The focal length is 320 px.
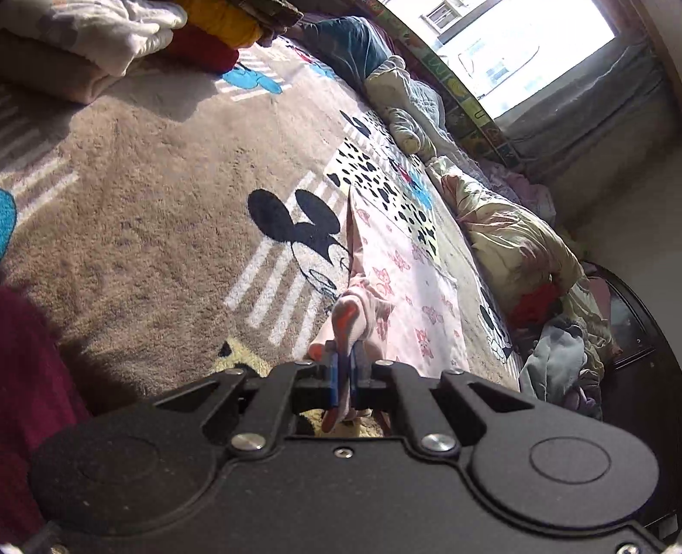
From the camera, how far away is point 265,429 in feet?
0.210

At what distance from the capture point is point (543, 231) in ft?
2.648

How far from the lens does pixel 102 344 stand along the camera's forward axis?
0.146 m

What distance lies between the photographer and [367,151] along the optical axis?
27.44 inches

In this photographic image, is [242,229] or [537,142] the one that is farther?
[537,142]

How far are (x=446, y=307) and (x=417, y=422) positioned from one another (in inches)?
19.39

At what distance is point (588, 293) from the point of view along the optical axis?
1.005 meters

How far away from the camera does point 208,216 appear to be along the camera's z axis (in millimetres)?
254

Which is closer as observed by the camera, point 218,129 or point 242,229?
point 242,229

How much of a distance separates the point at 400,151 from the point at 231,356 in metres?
0.947

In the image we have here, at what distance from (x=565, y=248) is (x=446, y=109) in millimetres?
1146

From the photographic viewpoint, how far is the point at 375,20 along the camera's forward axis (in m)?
1.282

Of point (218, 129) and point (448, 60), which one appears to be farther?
point (448, 60)

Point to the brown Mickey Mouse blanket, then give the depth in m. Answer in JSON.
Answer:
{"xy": [140, 211], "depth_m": 0.204}

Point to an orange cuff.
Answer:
[346,315]

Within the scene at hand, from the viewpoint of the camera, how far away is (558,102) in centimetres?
129.4

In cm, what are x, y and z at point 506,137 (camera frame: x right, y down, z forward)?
(94.6, -80.1, 153.2)

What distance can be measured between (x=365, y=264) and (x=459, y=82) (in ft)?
5.197

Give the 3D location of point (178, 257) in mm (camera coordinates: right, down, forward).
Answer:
(-120, -14, 214)
